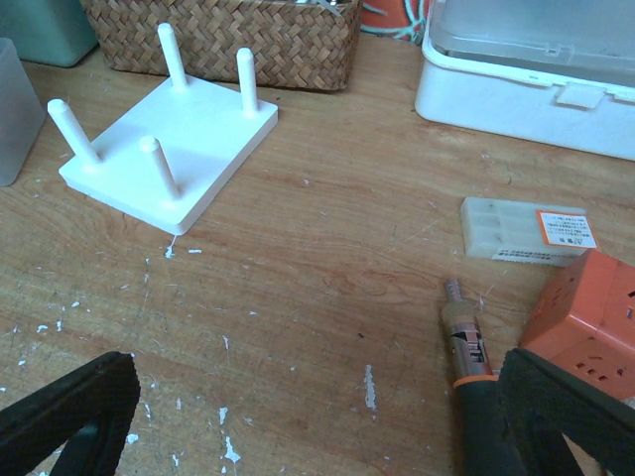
Distance of the orange socket cube from the lens in millimetres? Just the number.
209
Distance of the white peg stand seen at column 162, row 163 from the lens in millimetres? Just the number.
264
Distance of the screwdriver from the lens in millimetres? Just the number.
199
The screwdriver: does the gripper go up or down in its camera picture to point straight at it?
down
